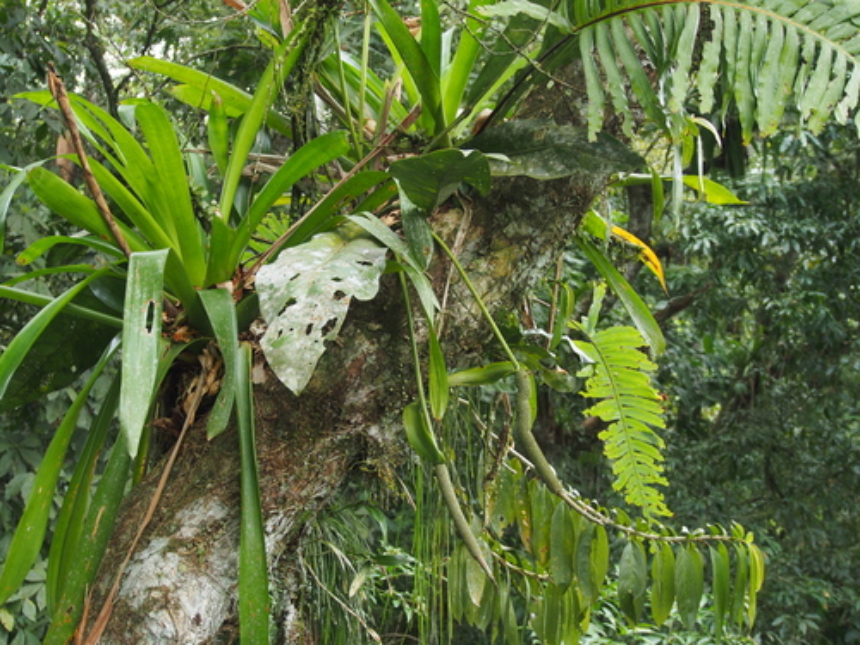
Input: Need depth of the leaf with holes located at x=313, y=298 from the camera. Measure in meters.
Output: 1.42m
Input: Tell me the distance between the camera and the sunlit leaf located at x=141, y=343. Measure in meters.
Output: 1.42m
Input: How far is the long green leaf located at x=78, y=501 located from the sunlit leaf located at x=141, y=343 (meters)?
Output: 0.33m
Input: In three-dimensional space, how far apart are the surface at x=386, y=403 and the leaf with holes located at x=313, y=298 (meters)?
Output: 0.22m
Input: Determine the distance from the surface at x=281, y=322 to the surface at x=301, y=289. Measure in meters.
Output: 0.06m
